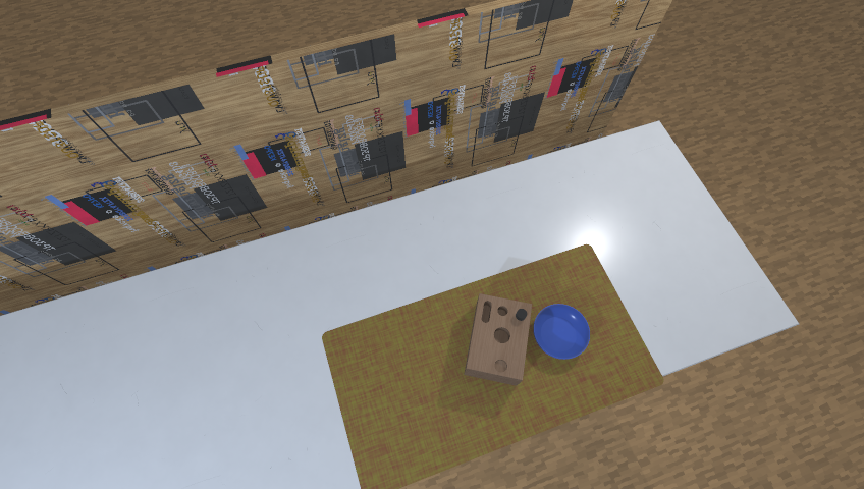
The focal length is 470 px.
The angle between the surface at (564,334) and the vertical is 90°.
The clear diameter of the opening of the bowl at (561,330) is 4 inches.
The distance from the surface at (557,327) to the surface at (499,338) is 5 inches.
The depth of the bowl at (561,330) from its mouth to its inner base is 1 inch.
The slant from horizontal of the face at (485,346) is 0°.
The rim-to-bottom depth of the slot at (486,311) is 1 inch.
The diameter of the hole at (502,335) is 1 inch.
